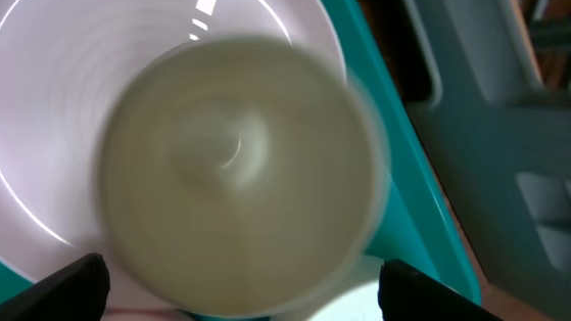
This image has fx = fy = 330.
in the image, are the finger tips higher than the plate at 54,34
No.

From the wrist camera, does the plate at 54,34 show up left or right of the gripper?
Left.

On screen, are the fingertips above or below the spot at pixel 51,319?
Above.

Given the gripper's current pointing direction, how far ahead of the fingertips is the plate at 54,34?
Around 90 millimeters.

